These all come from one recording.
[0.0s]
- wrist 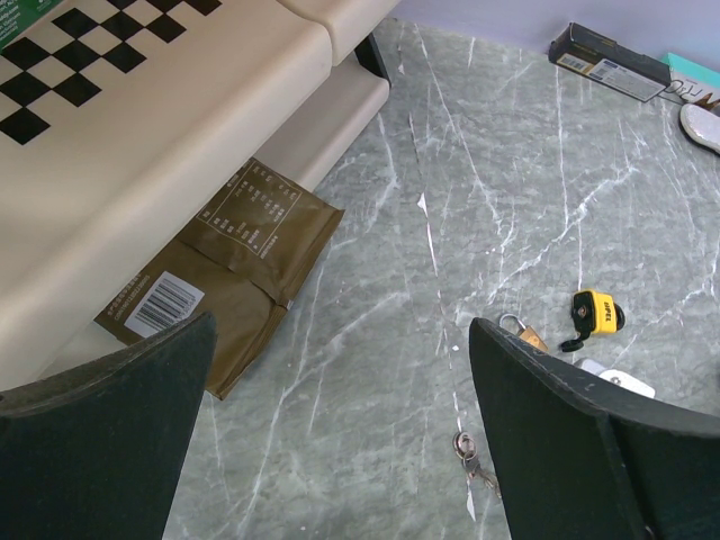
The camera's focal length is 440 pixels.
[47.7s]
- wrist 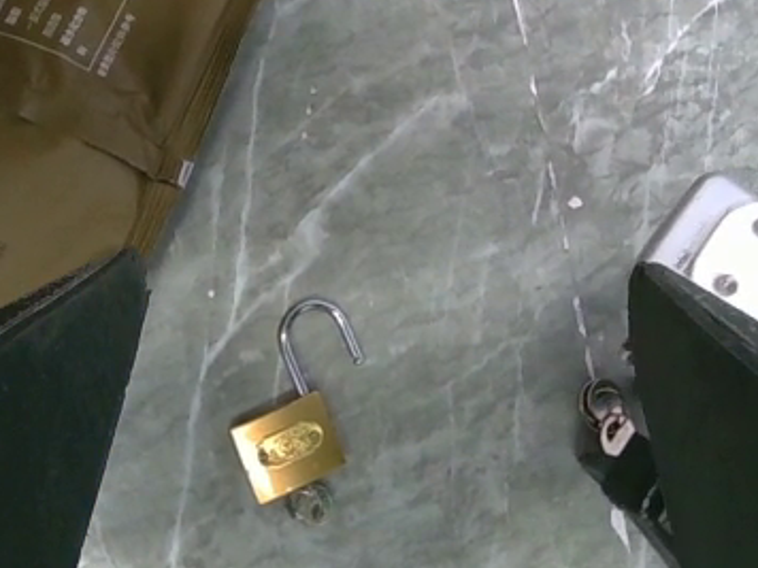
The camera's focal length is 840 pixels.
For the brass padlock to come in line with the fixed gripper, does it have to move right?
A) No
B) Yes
B
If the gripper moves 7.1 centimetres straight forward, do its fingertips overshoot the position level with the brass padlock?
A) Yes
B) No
A
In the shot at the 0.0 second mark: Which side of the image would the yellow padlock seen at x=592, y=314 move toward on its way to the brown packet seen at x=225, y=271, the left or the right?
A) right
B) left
B
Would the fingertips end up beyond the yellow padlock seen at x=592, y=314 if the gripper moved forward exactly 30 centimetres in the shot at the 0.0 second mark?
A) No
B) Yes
B
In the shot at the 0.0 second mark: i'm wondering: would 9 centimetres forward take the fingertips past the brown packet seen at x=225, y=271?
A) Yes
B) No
B
